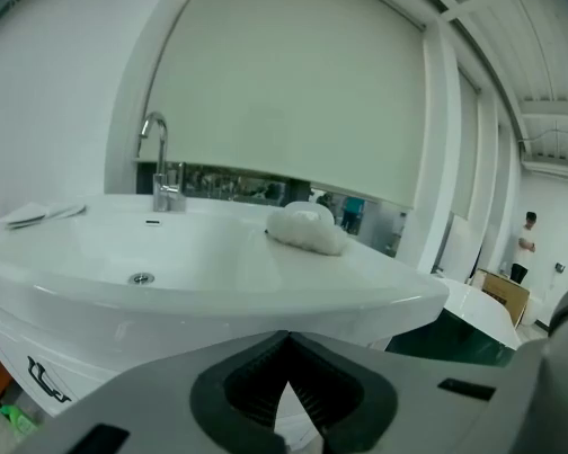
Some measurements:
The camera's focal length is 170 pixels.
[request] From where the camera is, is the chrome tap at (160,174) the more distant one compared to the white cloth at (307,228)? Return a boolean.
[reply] True
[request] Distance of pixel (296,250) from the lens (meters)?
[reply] Approximately 0.322m.
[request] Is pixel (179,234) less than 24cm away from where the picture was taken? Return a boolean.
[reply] False
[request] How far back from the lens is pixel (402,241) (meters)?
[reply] That's 1.039m.
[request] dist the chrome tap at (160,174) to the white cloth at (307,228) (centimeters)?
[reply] Straight line: 43.1cm.
